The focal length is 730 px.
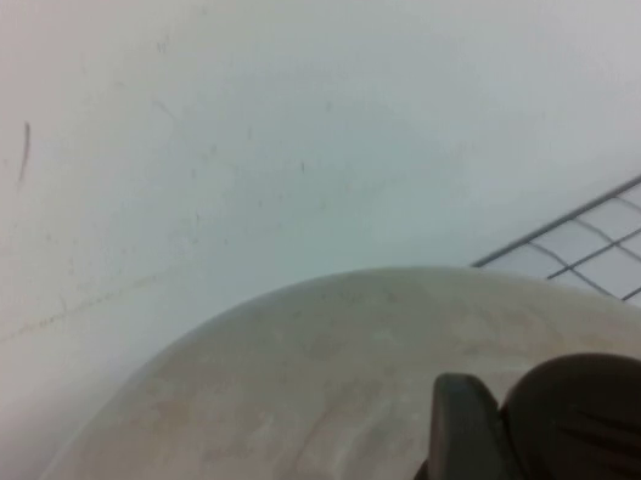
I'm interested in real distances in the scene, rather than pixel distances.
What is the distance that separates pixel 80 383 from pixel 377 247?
19.7 centimetres

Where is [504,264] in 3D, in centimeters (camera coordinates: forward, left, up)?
(52.4, -13.0, -1.7)

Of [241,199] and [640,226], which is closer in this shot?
[241,199]

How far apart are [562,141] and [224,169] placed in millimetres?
276

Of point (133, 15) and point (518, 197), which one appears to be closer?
point (133, 15)

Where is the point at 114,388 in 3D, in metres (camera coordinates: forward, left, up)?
(0.398, 0.111, -0.081)

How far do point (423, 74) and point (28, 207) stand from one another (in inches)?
8.90

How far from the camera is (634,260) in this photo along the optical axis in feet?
1.725

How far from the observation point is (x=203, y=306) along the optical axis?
0.408m

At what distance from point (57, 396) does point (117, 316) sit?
5.2cm

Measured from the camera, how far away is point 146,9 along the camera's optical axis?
308 millimetres

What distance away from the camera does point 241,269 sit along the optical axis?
0.411 metres

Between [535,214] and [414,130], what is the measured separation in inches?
6.50

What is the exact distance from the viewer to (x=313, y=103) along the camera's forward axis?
0.384 meters

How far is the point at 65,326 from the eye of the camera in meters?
0.360

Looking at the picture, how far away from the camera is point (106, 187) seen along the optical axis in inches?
13.28

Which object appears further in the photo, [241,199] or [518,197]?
[518,197]

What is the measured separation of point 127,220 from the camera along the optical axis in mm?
353

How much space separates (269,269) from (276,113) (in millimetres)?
96

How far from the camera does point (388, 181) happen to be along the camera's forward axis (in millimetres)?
447

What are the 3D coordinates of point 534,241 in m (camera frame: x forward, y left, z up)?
(0.545, -0.158, -0.001)
